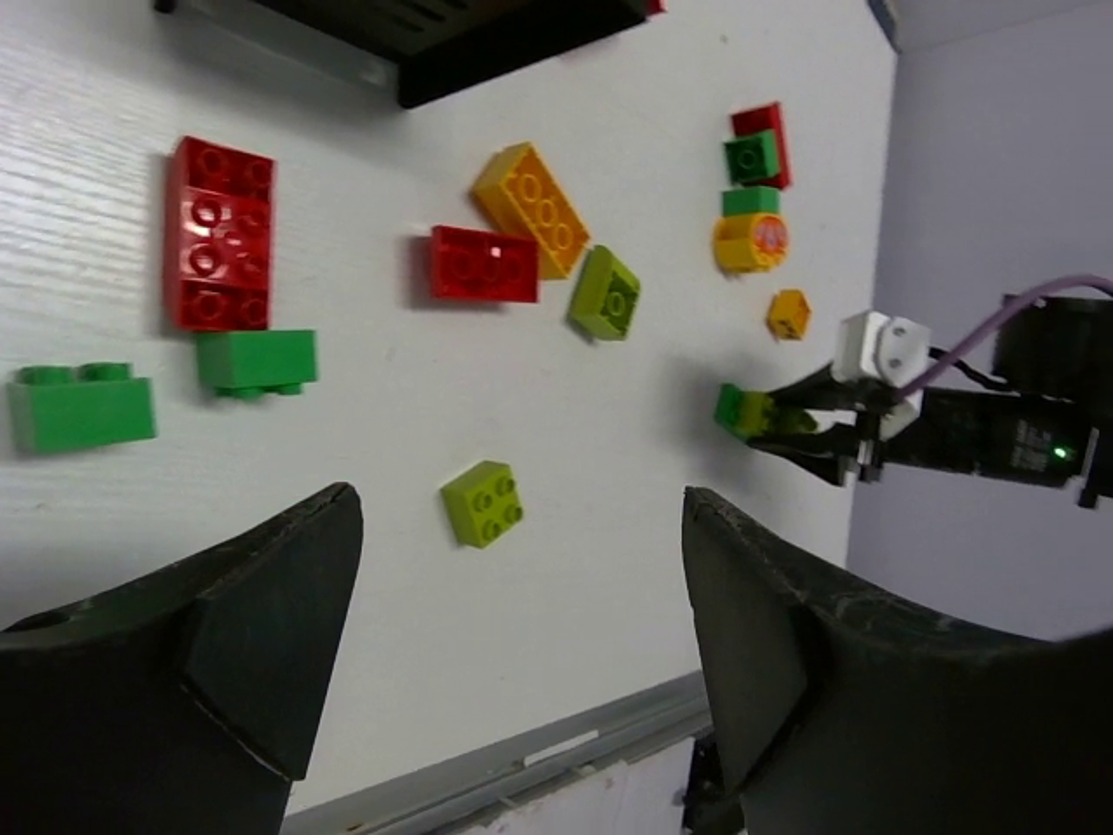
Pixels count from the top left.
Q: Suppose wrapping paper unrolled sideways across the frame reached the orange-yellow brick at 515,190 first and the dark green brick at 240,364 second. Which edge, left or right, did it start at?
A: Right
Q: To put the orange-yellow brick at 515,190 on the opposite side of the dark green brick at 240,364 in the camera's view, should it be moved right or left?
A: Left
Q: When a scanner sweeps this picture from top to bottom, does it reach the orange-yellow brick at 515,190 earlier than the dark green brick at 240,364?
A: Yes
